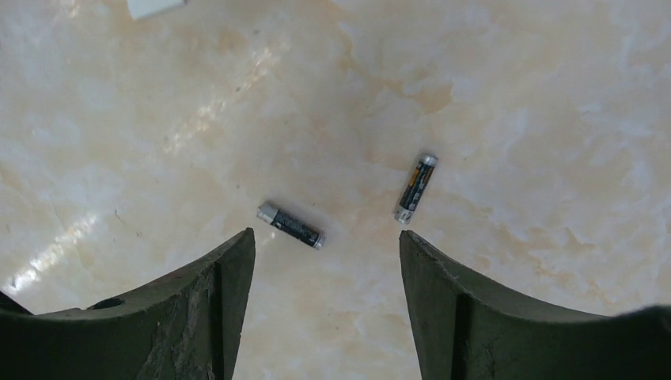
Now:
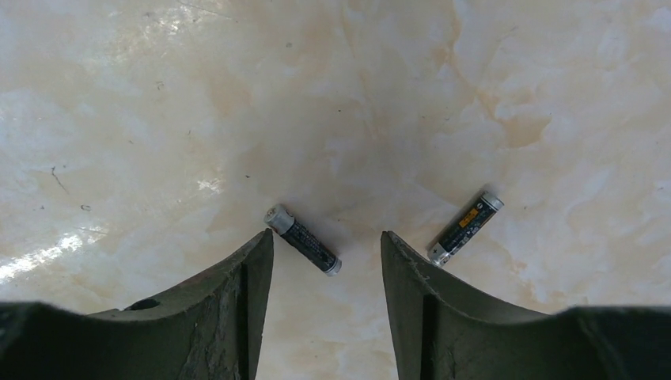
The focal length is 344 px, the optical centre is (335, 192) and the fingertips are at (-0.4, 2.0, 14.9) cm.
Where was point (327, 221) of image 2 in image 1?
[304, 207]
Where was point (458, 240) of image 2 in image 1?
[411, 197]
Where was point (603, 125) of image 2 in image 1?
[501, 75]
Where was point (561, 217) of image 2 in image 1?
[503, 159]
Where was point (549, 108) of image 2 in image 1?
[447, 76]
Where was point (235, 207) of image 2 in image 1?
[236, 211]
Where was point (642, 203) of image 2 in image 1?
[576, 129]
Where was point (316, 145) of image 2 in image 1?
[278, 152]
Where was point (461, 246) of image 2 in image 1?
[417, 202]
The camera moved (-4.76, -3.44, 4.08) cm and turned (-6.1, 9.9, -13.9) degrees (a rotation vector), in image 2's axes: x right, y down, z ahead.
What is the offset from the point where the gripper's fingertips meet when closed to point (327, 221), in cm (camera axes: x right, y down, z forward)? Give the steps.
Match in image 1: (304, 207)
Lens distortion: small
With the camera's turn undone = (304, 207) rotated by (6.1, -9.9, 13.9) degrees = (245, 155)
Parallax in x = 245 - 327 = -82 px
Pixels from centre = 245 - 335 = -90 px
Depth = (focal length * move right - pixels from centre * move ahead) / parallax = (344 * (-4.76) - (-90) * 4.08) / (-82) = (-1637.44 - (-367.2)) / (-82) = -1270.24 / (-82) = 15.5 cm
Right of the camera = (x - centre x) * depth / focal length = (327 - 335) * 15.5 / 344 = -0.4 cm
Down from the camera = (y - centre y) * depth / focal length = (221 - 192) * 15.5 / 344 = 1.3 cm
Offset = (right, down, depth) - fingertips = (-0.4, 1.3, 15.5) - (-0.4, 2.0, 14.9) = (0.0, -0.7, 0.6) cm
Is that point where the fingertips would close? maybe
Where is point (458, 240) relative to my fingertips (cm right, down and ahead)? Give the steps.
Match in image 1: (411, 197)
Lens distortion: small
With the camera's turn undone = (411, 197) rotated by (6.1, -9.9, 13.9) degrees = (352, 172)
Parallax in x = 352 - 458 = -106 px
Pixels from centre = 352 - 335 = 17 px
Depth = (focal length * move right - pixels from centre * move ahead) / parallax = (344 * (-4.76) - 17 * 4.08) / (-106) = (-1637.44 - 69.36) / (-106) = -1706.8 / (-106) = 16.1 cm
Right of the camera = (x - centre x) * depth / focal length = (458 - 335) * 16.1 / 344 = 5.8 cm
Down from the camera = (y - centre y) * depth / focal length = (240 - 192) * 16.1 / 344 = 2.2 cm
Offset = (right, down, depth) - fingertips = (5.8, 2.2, 16.1) - (-0.4, 2.0, 14.9) = (6.2, 0.2, 1.2) cm
Is that point where the fingertips would close? no
